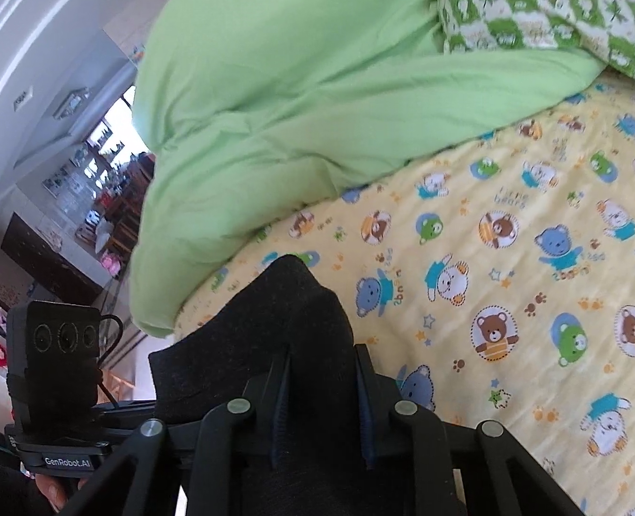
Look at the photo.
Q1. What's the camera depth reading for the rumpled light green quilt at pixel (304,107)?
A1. ~30.4 cm

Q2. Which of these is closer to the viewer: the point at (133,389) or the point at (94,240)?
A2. The point at (133,389)

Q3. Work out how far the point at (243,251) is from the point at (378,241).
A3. ~15.6 cm

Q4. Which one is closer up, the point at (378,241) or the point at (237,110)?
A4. The point at (378,241)

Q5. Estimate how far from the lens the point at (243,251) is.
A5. ~31.5 cm

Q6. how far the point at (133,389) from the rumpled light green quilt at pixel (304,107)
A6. ~211.5 cm

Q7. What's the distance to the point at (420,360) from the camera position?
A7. ~15.9 cm

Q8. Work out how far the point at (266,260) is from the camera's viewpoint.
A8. ~28.8 cm

